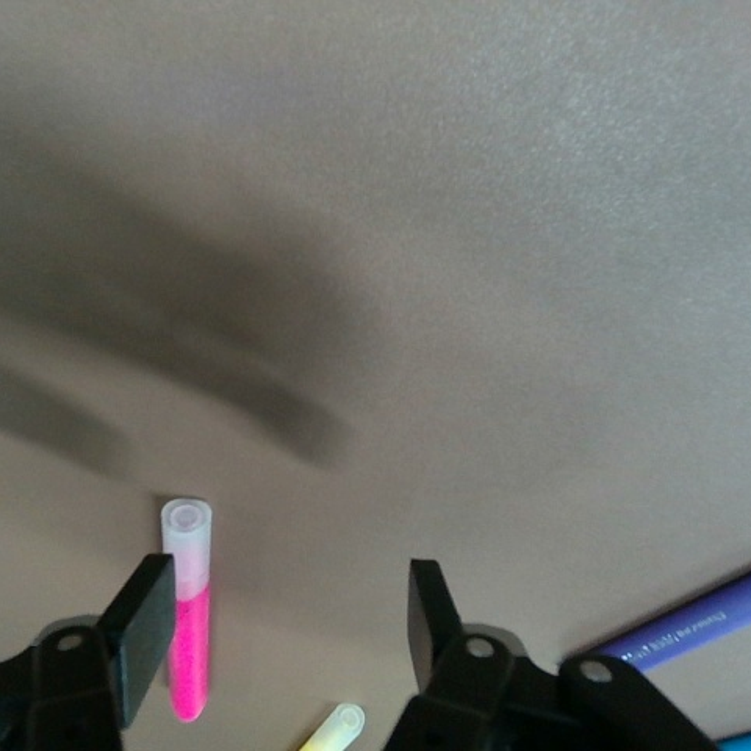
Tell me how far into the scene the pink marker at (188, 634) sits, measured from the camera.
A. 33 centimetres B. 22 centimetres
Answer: B.
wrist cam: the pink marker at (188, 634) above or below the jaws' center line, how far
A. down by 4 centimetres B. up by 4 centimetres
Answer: A.
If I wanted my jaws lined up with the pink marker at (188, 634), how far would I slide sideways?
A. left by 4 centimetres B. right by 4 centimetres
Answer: A.
